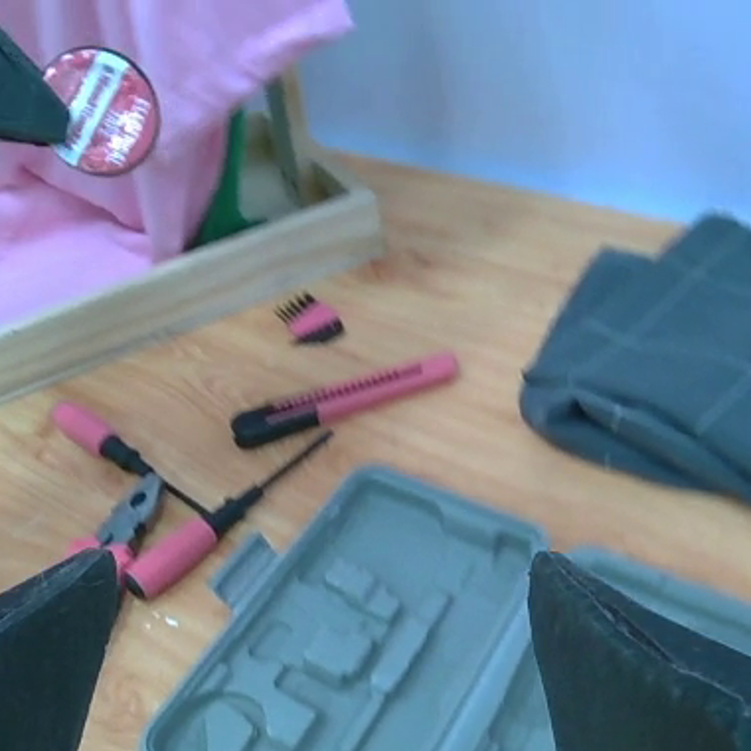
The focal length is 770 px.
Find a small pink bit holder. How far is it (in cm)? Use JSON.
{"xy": [309, 319], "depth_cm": 58.4}
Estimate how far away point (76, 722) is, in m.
0.130
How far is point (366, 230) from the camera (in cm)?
62.1
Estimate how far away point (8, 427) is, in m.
0.554
